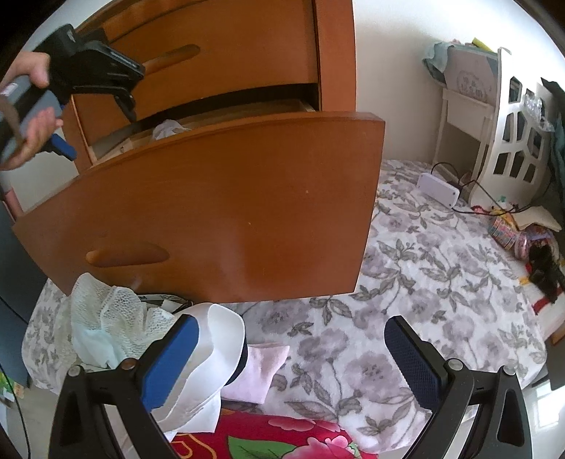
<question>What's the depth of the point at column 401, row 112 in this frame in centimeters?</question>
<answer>55.7</answer>
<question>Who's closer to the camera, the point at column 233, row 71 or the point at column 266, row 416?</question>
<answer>point at column 266, row 416</answer>
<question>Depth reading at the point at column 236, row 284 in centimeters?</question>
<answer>17.0</answer>
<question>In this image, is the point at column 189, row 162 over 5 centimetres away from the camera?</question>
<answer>yes</answer>
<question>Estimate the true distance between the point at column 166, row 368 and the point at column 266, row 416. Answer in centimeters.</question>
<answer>13.4</answer>
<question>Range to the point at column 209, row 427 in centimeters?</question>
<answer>10.1</answer>
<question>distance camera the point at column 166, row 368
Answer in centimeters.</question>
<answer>6.9</answer>
